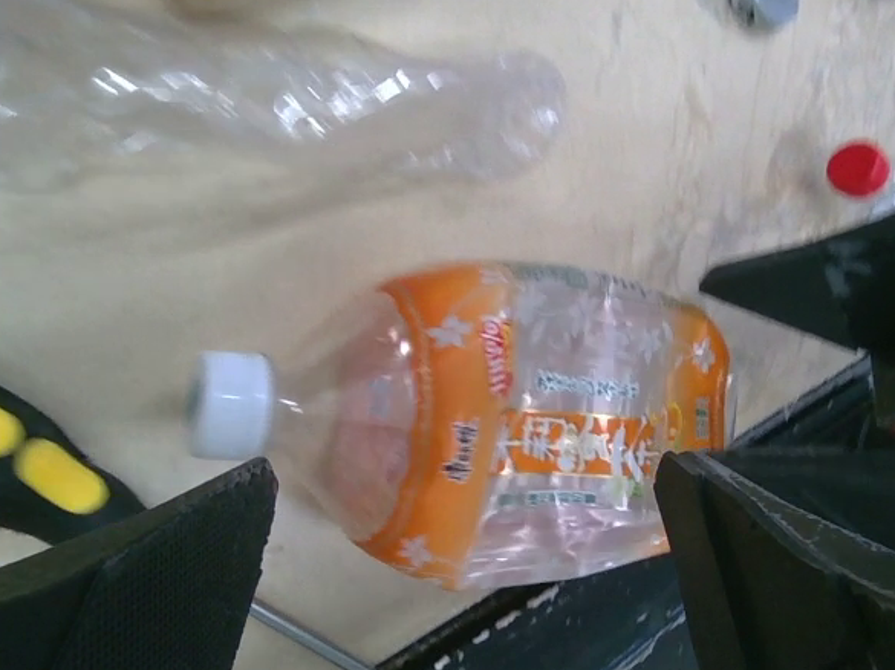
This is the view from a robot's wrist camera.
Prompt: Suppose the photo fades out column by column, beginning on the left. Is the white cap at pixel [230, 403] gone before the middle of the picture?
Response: Yes.

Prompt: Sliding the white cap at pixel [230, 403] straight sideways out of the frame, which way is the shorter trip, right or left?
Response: Left.

